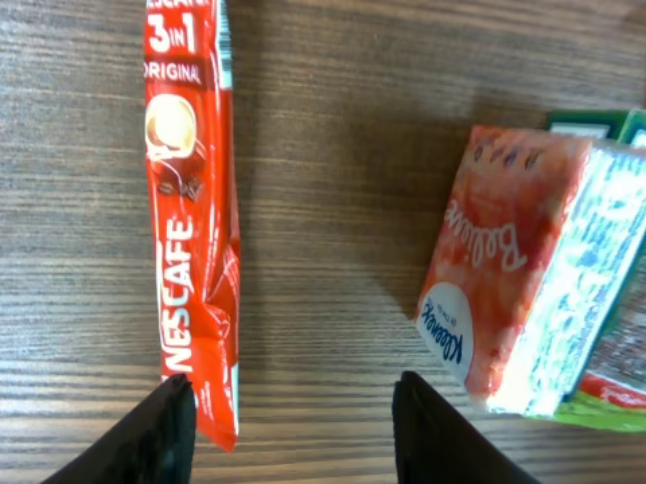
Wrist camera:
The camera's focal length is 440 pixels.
Prompt: At what distance from the camera does the surface at 397,59 appear? A rough figure will do.
Response: 135 millimetres

Prompt: Looking at this photo, what's the depth of the surface at 521,328? A rough figure will do.
Response: 111 millimetres

Prompt: Determine the distance from the surface at 11,38 to the surface at 521,328. A rough figure will do.
Response: 152 millimetres

Prompt: Which is nearer to us in this shot, the surface at 451,131 or the surface at 491,278?
Response: the surface at 491,278

Prompt: Could you work out the distance between the surface at 567,348 and the surface at 451,131? A rough figure will do.
Response: 74 millimetres

Prompt: does the surface at 11,38 exceed 40 millimetres in distance from the camera
Response: yes

Prompt: Tell which is farther away: the surface at 396,238 or the surface at 567,348.
Response: the surface at 396,238

